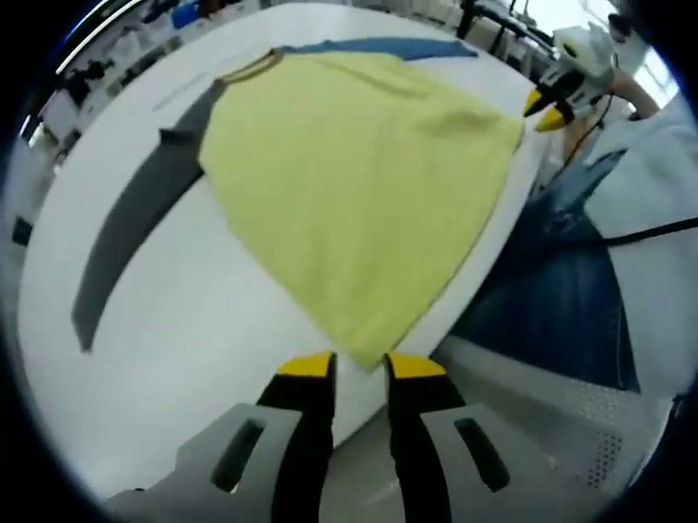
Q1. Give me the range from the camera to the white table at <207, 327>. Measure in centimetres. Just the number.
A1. 14.8

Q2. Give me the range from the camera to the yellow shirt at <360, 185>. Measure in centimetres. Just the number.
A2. 19.1

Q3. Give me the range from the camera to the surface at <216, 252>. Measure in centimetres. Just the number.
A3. 16.8

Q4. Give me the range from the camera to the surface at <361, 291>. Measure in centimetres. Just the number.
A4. 16.4

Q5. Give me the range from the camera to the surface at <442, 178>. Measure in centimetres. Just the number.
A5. 19.9

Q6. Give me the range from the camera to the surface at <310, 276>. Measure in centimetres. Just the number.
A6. 16.5

